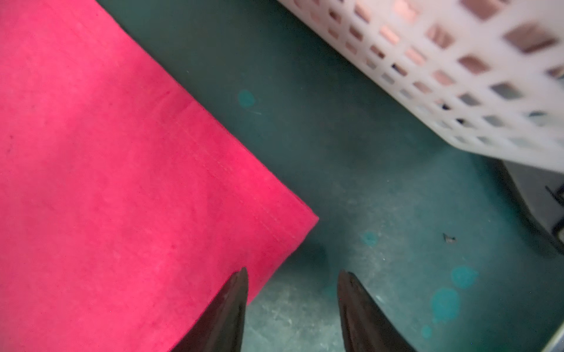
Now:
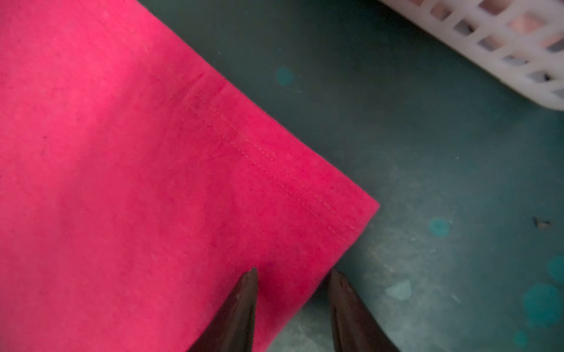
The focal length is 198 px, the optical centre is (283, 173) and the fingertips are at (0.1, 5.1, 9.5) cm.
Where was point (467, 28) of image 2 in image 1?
[390, 79]
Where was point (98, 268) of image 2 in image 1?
[63, 263]
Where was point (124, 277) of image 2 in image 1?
[86, 272]
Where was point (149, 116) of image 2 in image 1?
[117, 125]
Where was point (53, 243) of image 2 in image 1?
[18, 238]
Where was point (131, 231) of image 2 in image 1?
[96, 231]
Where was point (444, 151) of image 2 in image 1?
[377, 174]
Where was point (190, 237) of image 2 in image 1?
[152, 239]
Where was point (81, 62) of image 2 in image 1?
[52, 68]
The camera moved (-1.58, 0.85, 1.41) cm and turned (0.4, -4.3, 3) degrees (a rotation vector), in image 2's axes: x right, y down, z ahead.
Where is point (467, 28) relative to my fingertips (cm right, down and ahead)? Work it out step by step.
In image 1: (390, 79)
Lens distortion: small
With the camera's turn undone = (390, 79) rotated by (-0.4, 4.3, -3) degrees = (404, 71)
Parallax in x = 404 - 467 = -63 px
Pixels from centre = 404 - 283 = 121 px
Depth = (focal length * move right - pixels from centre * move ahead) / parallax = (198 * (-1.58) - 121 * 1.41) / (-63) = (-312.84 - 170.61) / (-63) = -483.45 / (-63) = 7.7 cm
Right of the camera: about 7.2 cm
Down from the camera: about -5.3 cm
Offset = (right, down, depth) - fingertips = (7.2, -5.3, 7.7) - (0.1, 5.1, 9.5) = (7.1, -10.4, -1.8) cm
Would the fingertips close on that exact spot? no
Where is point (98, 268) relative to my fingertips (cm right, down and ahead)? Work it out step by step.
In image 1: (63, 263)
Lens distortion: small
With the camera's turn undone = (63, 263) rotated by (-0.4, 4.3, -3) degrees = (98, 268)
Parallax in x = 98 - 98 = 0 px, too small to triangulate
Depth: about 10.6 cm
Right of the camera: about -10.0 cm
Down from the camera: about 4.7 cm
Offset = (right, down, depth) - fingertips = (-10.0, 4.7, 10.6) - (0.1, 5.1, 9.5) = (-10.1, -0.4, 1.1) cm
Would the fingertips close on that exact spot? no
